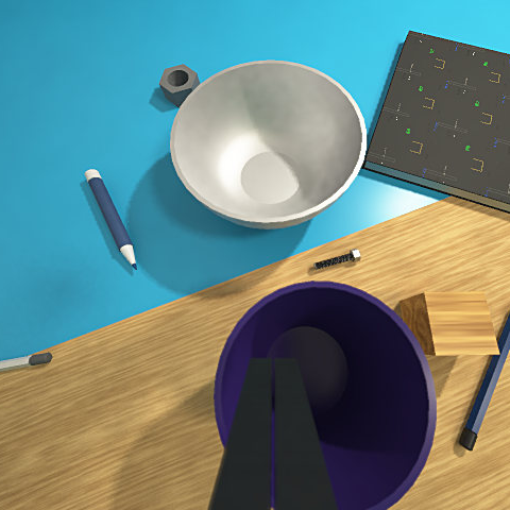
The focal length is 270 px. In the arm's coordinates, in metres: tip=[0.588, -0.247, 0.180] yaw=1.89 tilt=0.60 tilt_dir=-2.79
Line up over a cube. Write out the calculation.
Cube: at (451, 323)
Where the gripper would land if it went straight down: (277, 356)
Gap right in the picture: about 0.106 m
Gap up in the picture: about 0.021 m
Picture right, in the arm's axes = (cos(yaw), sin(yaw)) = (cos(1.89), sin(1.89)) = (-0.314, 0.949)
Picture up, in the arm's axes = (-sin(yaw), cos(yaw)) = (-0.949, -0.314)
Move = gap right * picture right + gap up * picture up = 0.106 * (-0.314, 0.949) + 0.021 * (-0.949, -0.314) = (-0.053, 0.094) m
New position = tip + move = (0.588, -0.247) + (-0.053, 0.094) = (0.535, -0.153) m
Distance to move = sqrt((-0.053)^2 + 0.094^2) = 0.108 m
Lined up before the move (within 0.02 m)? 0.108 >= 0.02, so no
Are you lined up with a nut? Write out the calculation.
Nut: at (179, 79)
Where the gripper would land if it went straight down: (277, 356)
Gap right in the picture: about -0.096 m
Gap up in the picture: about 0.258 m
Picture right, in the arm's axes = (cos(yaw), sin(yaw)) = (cos(1.89), sin(1.89)) = (-0.314, 0.949)
Picture up, in the arm's axes = (-sin(yaw), cos(yaw)) = (-0.949, -0.314)
Move = gap right * picture right + gap up * picture up = -0.096 * (-0.314, 0.949) + 0.258 * (-0.949, -0.314) = (-0.215, -0.172) m
New position = tip + move = (0.588, -0.247) + (-0.215, -0.172) = (0.373, -0.419) m
Distance to move = sqrt((-0.215)^2 + (-0.172)^2) = 0.275 m
Lined up (within 0.02 m)? 0.275 >= 0.02, so no
